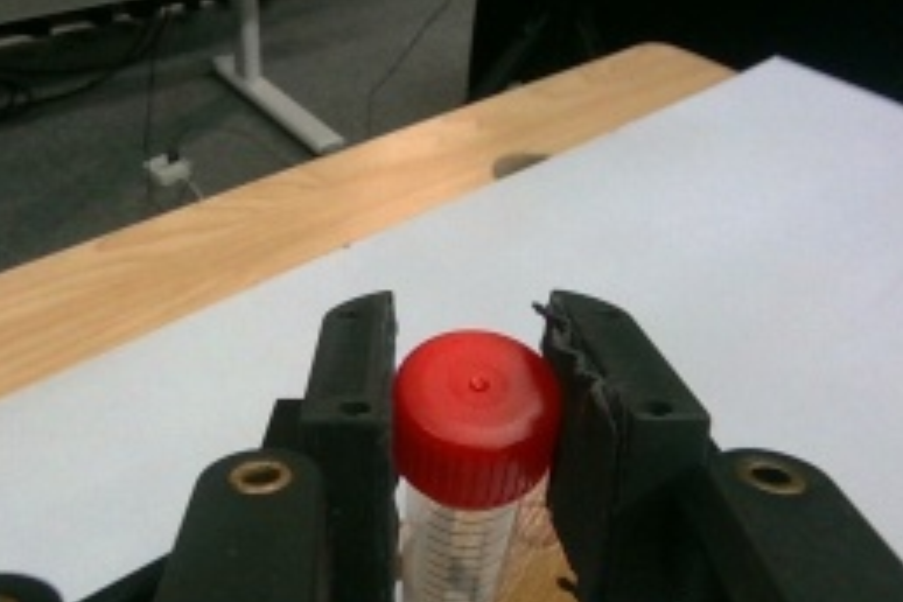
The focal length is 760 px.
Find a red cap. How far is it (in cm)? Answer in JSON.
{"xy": [474, 383], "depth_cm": 8.7}
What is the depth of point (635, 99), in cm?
53.1
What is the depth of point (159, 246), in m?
0.372
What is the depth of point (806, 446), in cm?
28.0
